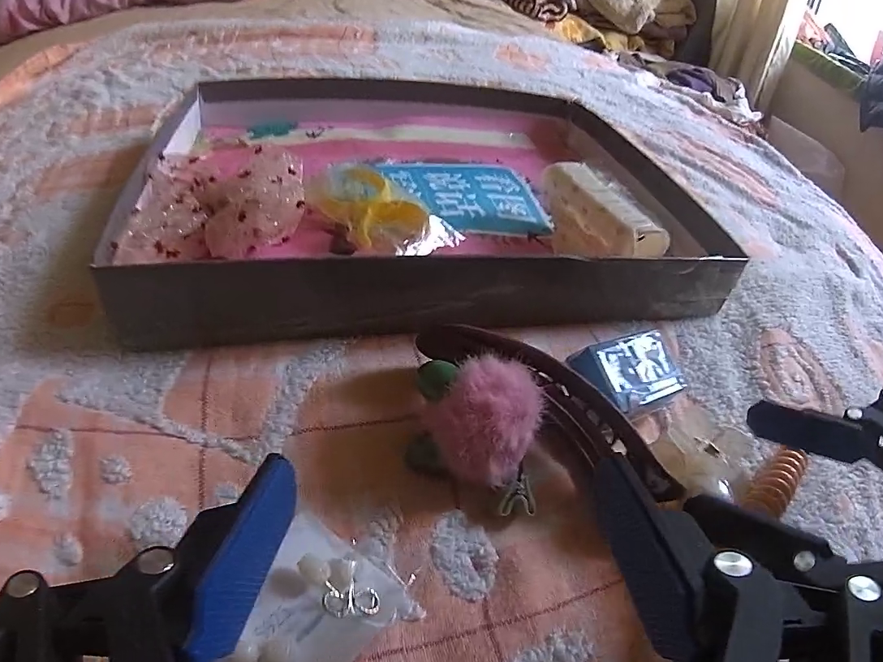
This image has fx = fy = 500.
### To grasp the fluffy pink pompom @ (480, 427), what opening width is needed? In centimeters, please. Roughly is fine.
3

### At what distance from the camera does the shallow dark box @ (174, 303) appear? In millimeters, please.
158

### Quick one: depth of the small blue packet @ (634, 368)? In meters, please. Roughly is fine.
0.18

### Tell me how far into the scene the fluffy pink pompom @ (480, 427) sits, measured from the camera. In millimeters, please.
136

